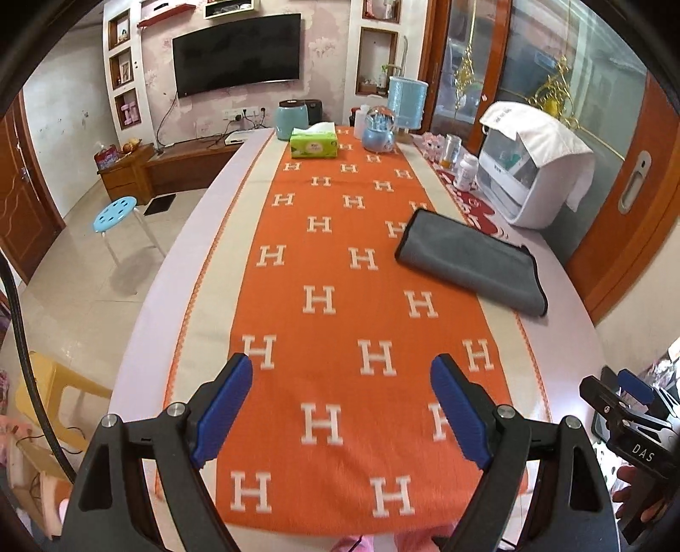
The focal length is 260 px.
Operator: Is there a green tissue box in this image?
Robot: yes
Operator: How far into the scene is the orange runner @ x=341, y=298, counting from the camera? Answer in inches. Round it. Write numbers in words.
Robot: fifteen inches
Operator: The spot at x=254, y=203 is how far from the camera? Answer in inches. Round it. Write numbers in words.
Robot: twenty-one inches
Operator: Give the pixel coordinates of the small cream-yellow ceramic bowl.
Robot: small cream-yellow ceramic bowl not found
Operator: Is a blue canister visible?
Robot: yes
Operator: So how far away from us is the white appliance in this picture? Answer in inches. Round it. Write numbers in words.
Robot: seventeen inches
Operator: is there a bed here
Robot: no
